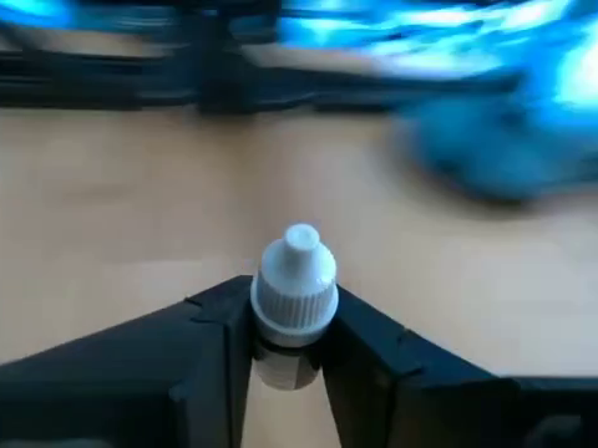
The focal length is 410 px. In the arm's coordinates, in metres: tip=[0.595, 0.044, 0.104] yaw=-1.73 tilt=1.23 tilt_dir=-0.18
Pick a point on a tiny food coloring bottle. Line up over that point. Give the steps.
Tiny food coloring bottle: pixel (294, 285)
Going straight down, the gripper lands at: (259, 439)
Offset right in the image ≈ -0.004 m
Offset up in the image ≈ -0.020 m (measured in the arm's xy plane; from this camera angle, the point appears above the landing spot)
Image right, in the arm's axes = (cos(yaw), sin(yaw)) = (cos(-1.73), sin(-1.73)) = (-0.159, -0.987)
Image up, in the arm's axes = (-sin(yaw), cos(yaw)) = (0.987, -0.159)
Move = offset right × image right + offset up × image up = -0.004 × (-0.159, -0.987) + (-0.020) × (0.987, -0.159) = (-0.019, 0.007) m
Target = tip + move = (0.595, 0.044) + (-0.019, 0.007) = (0.576, 0.051) m
Distance to move = √((-0.019)² + 0.007²) = 0.02025 m
Lined up before the move (within 0.02 m)? 0.02025 ≥ 0.02, so no
